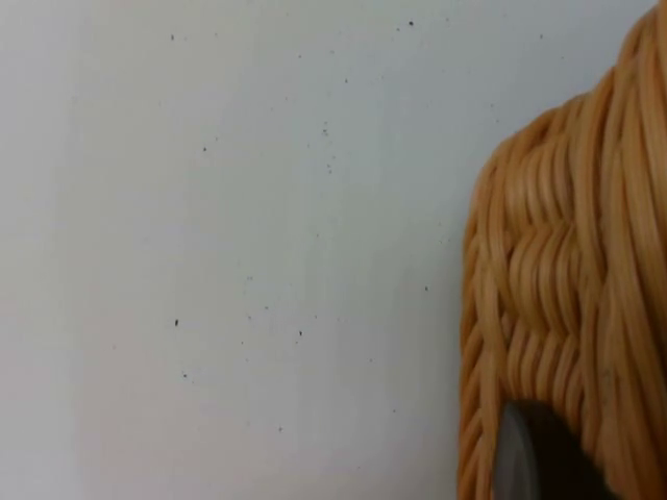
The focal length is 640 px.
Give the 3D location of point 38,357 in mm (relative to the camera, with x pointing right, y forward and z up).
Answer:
(-70, 151, -23)

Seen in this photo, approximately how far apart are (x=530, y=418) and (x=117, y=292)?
0.103 m

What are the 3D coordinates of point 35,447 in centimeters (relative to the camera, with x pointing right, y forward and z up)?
(-7.1, 15.2, -4.4)

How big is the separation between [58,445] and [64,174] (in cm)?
6.5

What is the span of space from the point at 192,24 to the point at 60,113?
0.132 feet

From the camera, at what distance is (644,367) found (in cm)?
9.5

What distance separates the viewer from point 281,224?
17.8cm

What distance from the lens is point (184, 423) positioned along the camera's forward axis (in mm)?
171

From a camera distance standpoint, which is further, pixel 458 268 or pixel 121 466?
pixel 458 268

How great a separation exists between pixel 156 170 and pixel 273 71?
0.042 metres

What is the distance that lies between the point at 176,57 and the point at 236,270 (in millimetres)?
57

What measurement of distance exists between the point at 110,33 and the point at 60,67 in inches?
0.58

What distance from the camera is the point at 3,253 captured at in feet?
0.478

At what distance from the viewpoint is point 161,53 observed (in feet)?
0.529

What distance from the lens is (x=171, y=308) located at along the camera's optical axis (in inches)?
6.57

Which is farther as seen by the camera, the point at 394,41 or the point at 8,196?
the point at 394,41

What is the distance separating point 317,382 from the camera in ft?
0.603

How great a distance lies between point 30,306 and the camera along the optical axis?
14.9 cm

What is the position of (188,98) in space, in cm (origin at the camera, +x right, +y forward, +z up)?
(-3.8, 16.5, 4.2)

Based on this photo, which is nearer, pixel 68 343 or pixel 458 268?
pixel 68 343

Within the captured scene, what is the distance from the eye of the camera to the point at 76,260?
0.505ft
